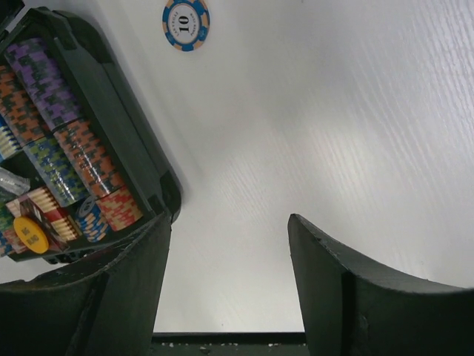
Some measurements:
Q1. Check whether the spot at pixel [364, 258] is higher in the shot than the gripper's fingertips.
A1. No.

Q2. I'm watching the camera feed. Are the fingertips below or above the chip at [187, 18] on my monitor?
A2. The fingertips appear below the chip at [187, 18] in the image.

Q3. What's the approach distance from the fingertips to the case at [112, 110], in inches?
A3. Approximately 5.0 inches.

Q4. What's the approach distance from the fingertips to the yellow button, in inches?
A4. Approximately 3.3 inches.

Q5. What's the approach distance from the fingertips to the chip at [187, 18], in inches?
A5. Approximately 6.3 inches.

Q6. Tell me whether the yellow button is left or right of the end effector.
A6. Hmm, left.

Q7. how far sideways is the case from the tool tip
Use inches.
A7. Just about 4.1 inches to the left.

